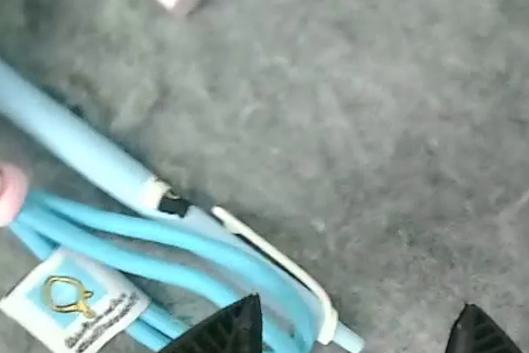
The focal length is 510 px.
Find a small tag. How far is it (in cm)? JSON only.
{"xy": [74, 302], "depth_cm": 14.9}
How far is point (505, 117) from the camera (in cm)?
14.7
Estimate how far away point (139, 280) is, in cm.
15.5
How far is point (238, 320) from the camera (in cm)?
12.1
